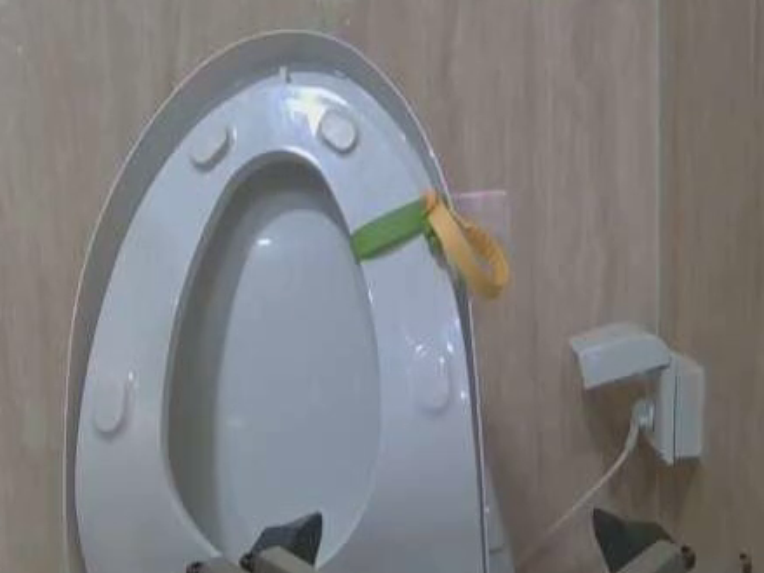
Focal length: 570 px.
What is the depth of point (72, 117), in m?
0.859
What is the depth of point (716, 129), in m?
0.669
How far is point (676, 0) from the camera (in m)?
0.769
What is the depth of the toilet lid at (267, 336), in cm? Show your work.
Real size ≈ 38.4 cm
Endpoints: (69, 351), (467, 322)
Size in pixels = sqrt((467 - 69)^2 + (351 - 322)^2) = 399 px
Depth = focal length * real size / size in pixels = 570 * 38.4 / 399 = 54.9 cm
